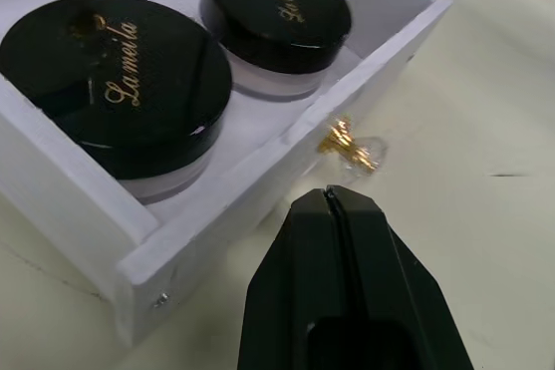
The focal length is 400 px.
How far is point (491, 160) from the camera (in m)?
0.168
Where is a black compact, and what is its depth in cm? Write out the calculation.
Pixel: (133, 80)
Edges: (50, 3), (210, 150)
Size in pixels = √((210 − 50)² + (150 − 3)²) = 217 px
True size ≈ 5.3 cm
Distance = focal length × true size / size in pixels = 400 × 5.3 / 217 = 9.8 cm
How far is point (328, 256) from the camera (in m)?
0.065
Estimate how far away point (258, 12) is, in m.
0.126
